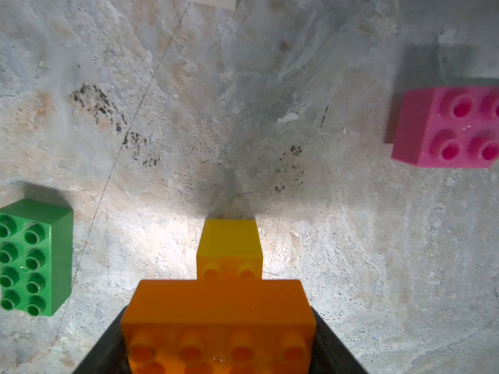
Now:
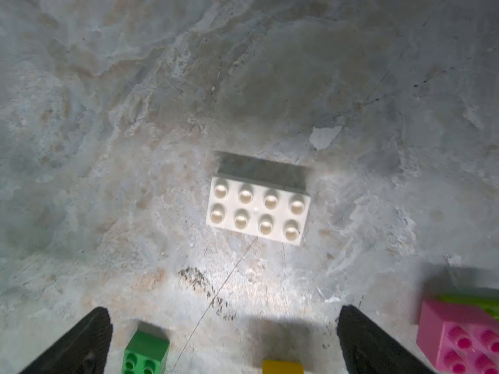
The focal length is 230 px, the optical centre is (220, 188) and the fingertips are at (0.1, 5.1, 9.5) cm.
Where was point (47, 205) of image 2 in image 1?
out of view
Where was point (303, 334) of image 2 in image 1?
[251, 175]
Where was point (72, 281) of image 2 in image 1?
out of view
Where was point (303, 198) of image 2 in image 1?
out of view
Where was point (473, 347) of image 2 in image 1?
[470, 119]
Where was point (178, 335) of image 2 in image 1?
[84, 198]
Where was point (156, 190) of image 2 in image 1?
out of view
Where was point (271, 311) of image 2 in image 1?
[208, 145]
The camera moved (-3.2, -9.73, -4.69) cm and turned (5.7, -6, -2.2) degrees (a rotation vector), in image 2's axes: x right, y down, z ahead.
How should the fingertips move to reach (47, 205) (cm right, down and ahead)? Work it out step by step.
In image 1: out of view, so can't triangulate
Depth by eye ~ 18.5 cm
Right of the camera = (x - centre x) * depth / focal length = (47 - 220) * 18.5 / 230 = -13.9 cm
Down from the camera = (y - centre y) * depth / focal length = (205 - 188) * 18.5 / 230 = 1.4 cm
From the fingertips = (right, down, depth) - fingertips = (-13.9, 1.4, 18.5) - (0.1, 5.1, 9.5) = (-14.0, -3.7, 9.0) cm
Is that point where the fingertips would close? no
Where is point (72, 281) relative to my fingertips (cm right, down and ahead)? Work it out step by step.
In image 1: out of view, so can't triangulate
Depth by eye ~ 19.5 cm
Right of the camera ~ -12.6 cm
Down from the camera ~ 7.4 cm
From the fingertips = (right, down, depth) - fingertips = (-12.6, 7.4, 19.5) - (0.1, 5.1, 9.5) = (-12.7, 2.3, 10.0) cm
Is that point where the fingertips would close? no
